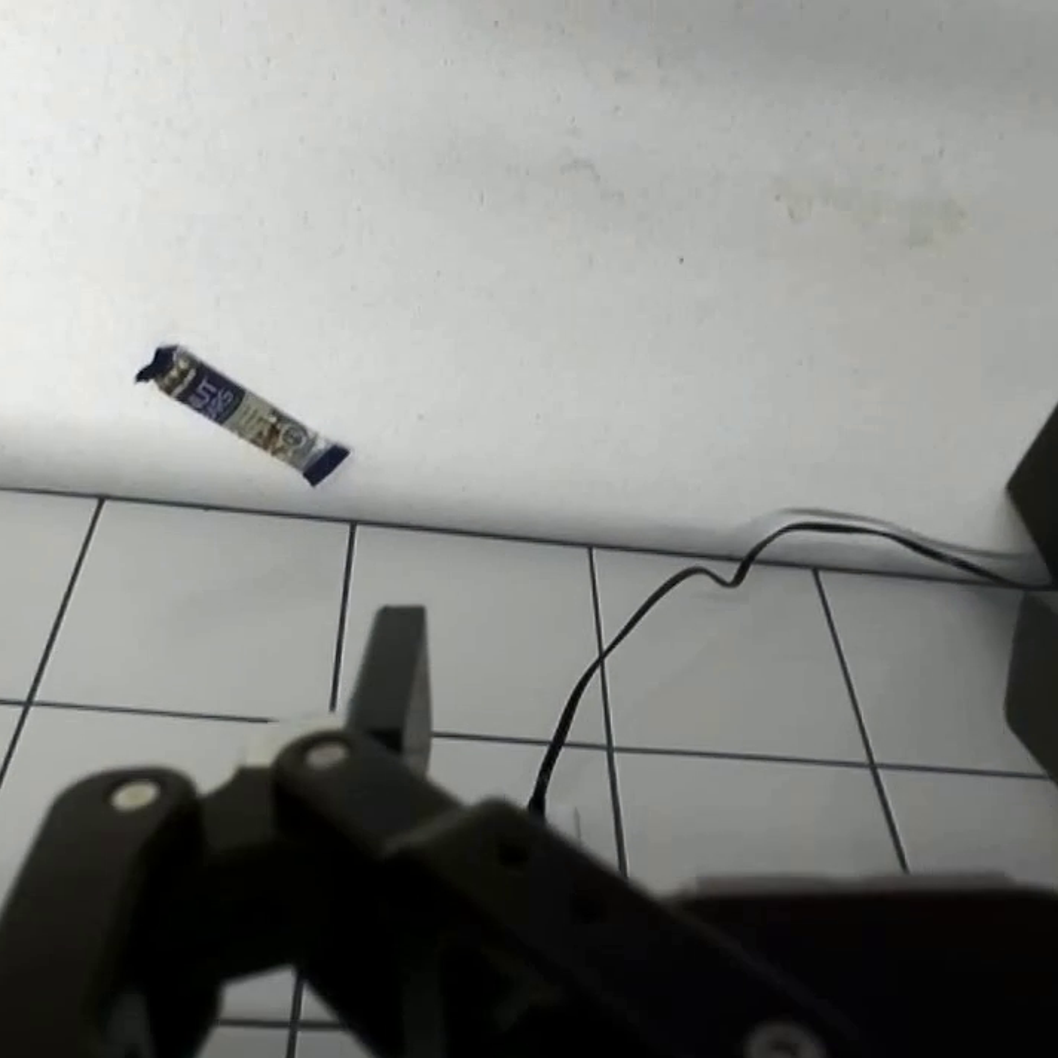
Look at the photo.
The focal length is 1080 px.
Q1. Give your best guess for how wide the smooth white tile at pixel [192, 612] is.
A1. 20 centimeters.

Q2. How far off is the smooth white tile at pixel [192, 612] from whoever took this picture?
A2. 81 centimeters.

